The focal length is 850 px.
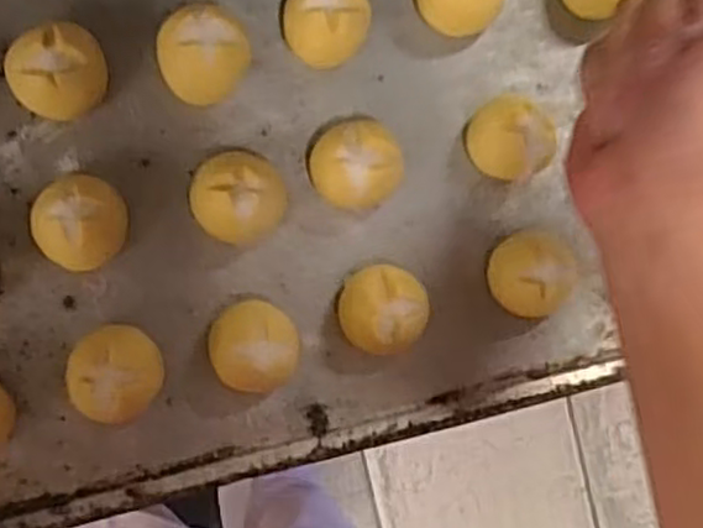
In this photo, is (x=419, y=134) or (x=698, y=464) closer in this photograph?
(x=698, y=464)

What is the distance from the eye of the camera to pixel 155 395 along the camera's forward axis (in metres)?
0.38

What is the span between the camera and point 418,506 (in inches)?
45.90

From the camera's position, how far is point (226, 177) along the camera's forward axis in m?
0.38

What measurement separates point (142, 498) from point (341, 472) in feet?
2.57

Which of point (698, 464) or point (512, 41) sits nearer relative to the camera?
point (698, 464)

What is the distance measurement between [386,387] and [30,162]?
0.649 feet

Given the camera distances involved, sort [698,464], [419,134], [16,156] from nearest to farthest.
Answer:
[698,464] → [16,156] → [419,134]

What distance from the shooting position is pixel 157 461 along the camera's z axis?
389 mm

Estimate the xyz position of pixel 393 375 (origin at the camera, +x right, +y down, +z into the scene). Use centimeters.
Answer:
(2.0, 5.4, 41.4)

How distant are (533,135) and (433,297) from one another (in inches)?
3.58

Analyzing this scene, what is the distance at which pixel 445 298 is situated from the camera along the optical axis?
0.43m

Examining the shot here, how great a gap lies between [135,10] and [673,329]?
271 millimetres

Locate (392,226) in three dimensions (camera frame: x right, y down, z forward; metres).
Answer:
(0.020, -0.018, 0.423)

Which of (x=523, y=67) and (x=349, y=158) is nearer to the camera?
(x=349, y=158)

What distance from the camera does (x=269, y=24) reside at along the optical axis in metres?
0.41

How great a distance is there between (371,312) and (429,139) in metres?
0.10

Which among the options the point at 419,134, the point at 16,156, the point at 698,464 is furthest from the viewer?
the point at 419,134

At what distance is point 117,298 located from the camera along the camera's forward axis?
0.39m

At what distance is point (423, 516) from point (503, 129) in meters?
0.87

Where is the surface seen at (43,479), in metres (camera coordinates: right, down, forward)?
(-0.139, 0.097, 0.377)

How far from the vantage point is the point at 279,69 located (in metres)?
0.41

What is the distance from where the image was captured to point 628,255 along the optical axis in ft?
1.04
